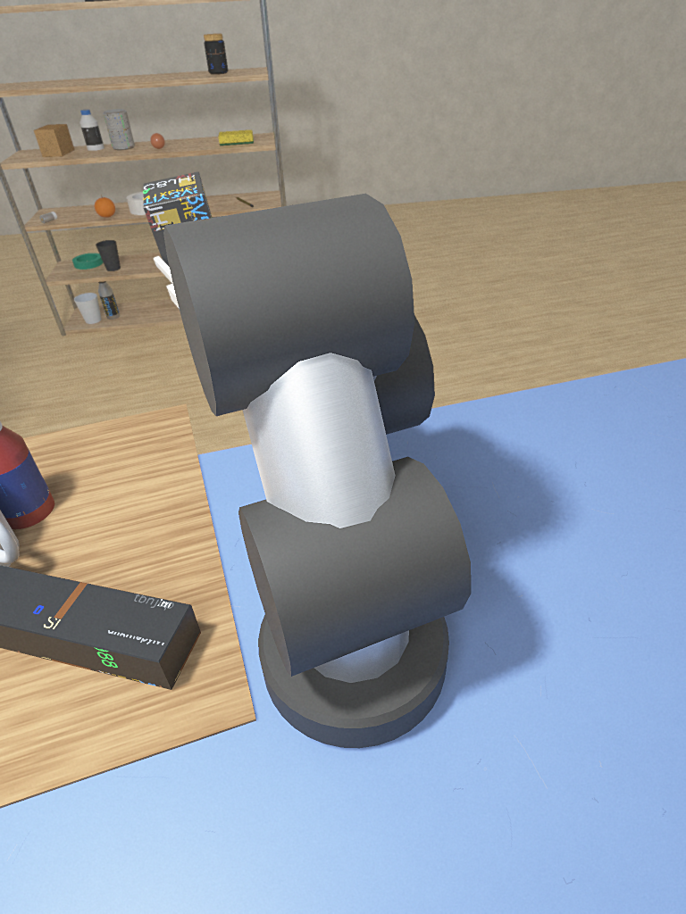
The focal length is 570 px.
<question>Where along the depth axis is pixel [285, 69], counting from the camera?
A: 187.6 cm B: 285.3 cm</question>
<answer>B</answer>
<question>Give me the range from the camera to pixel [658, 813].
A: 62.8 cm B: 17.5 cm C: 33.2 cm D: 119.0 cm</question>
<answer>C</answer>
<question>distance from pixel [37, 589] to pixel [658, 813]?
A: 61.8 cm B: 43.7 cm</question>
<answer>B</answer>
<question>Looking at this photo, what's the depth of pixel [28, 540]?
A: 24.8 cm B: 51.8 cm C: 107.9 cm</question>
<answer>B</answer>
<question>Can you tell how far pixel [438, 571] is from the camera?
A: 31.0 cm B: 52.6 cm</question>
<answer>A</answer>
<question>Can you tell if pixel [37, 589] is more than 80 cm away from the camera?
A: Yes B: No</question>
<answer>B</answer>
